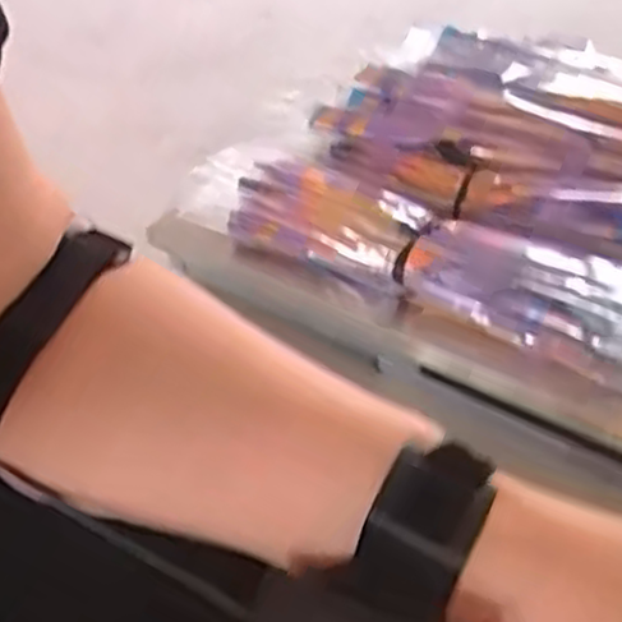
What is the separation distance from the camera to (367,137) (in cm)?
124.0

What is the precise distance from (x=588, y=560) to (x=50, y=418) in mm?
192

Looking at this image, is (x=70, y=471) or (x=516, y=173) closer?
(x=70, y=471)

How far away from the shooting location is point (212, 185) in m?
1.19

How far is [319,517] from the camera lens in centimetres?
32.6

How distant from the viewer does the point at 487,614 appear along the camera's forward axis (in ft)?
1.02

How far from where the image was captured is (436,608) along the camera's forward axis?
0.32 m

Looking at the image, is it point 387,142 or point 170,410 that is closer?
point 170,410

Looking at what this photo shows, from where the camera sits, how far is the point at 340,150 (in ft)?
4.15

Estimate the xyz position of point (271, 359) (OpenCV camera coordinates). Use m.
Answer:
(-0.014, 0.017, 0.344)

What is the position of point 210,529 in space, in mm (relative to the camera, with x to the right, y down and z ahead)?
(-35, 76, 336)

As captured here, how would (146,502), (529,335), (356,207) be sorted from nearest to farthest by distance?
(146,502) → (529,335) → (356,207)

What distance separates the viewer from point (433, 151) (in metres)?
1.19

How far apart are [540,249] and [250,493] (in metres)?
0.78

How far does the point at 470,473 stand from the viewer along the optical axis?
0.32m

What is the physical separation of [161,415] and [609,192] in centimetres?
84.6

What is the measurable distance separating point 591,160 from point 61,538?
85.5 centimetres

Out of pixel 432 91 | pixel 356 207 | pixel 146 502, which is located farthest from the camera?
pixel 432 91

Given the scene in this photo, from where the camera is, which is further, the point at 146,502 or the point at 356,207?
the point at 356,207

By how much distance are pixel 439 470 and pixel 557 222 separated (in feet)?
2.77

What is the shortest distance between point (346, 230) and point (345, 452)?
2.656 ft

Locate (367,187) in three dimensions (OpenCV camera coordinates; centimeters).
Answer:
(7.2, -15.9, 117.6)

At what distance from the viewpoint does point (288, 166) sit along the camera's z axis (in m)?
1.20
